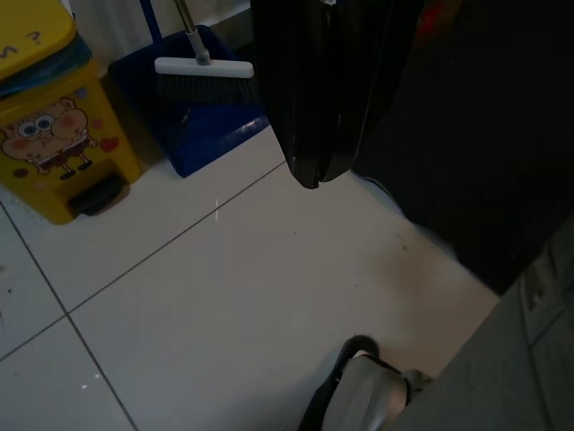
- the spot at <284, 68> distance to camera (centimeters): 7
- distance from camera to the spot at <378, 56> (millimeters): 65
